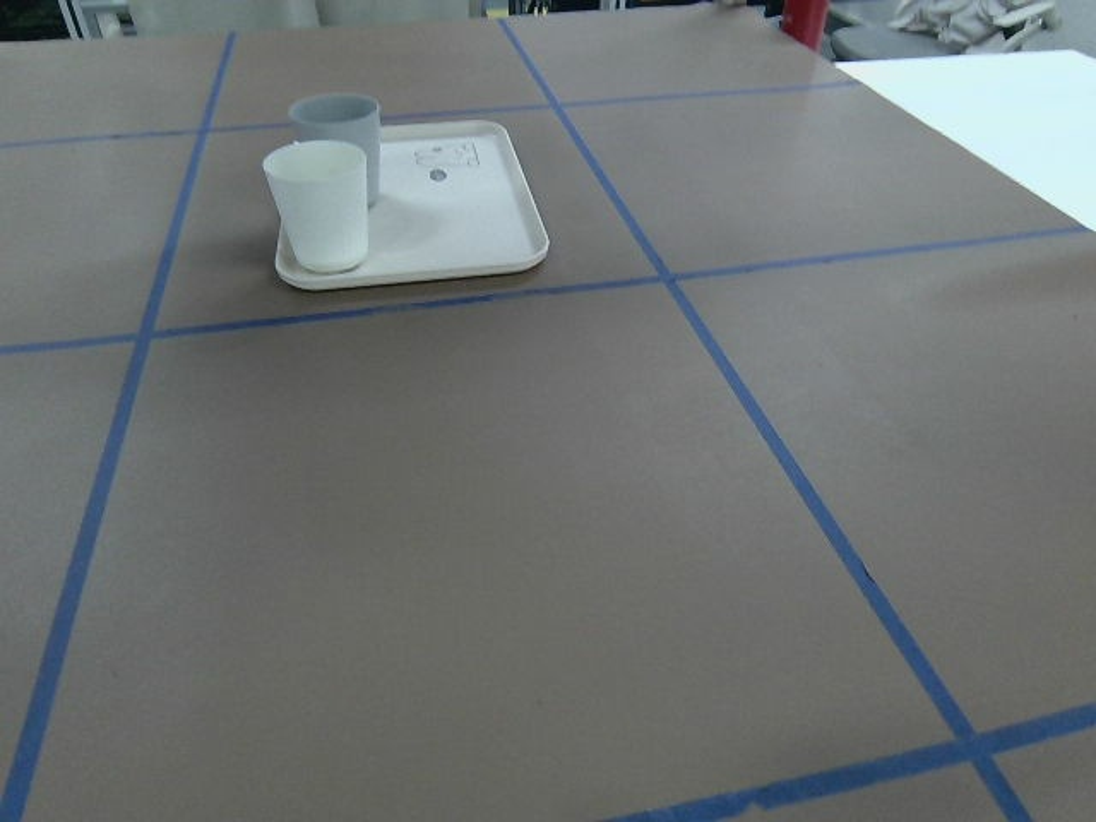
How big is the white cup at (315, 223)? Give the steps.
Actual size ≈ 10.1 cm
Endpoints: (315, 141), (315, 271)
Apparent size = 271 - 141 = 130 px
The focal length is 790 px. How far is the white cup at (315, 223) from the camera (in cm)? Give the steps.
Depth = focal length · actual size / apparent size = 790 · 10.1 / 130 = 61.4 cm
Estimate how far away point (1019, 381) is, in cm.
53.5
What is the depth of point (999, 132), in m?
1.154
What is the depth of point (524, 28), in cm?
119.1
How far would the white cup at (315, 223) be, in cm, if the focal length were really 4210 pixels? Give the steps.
Depth = focal length · actual size / apparent size = 4210 · 10.1 / 130 = 327.1 cm
